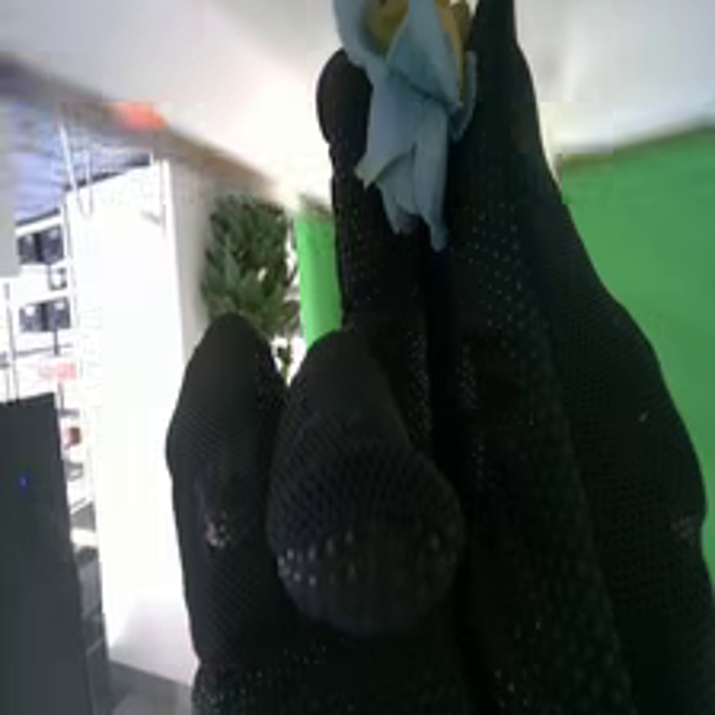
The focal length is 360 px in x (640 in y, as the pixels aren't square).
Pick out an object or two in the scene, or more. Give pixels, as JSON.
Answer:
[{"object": "blue flower", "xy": [419, 135]}]

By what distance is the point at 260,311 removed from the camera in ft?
7.928

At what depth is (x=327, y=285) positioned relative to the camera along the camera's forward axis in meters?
1.304
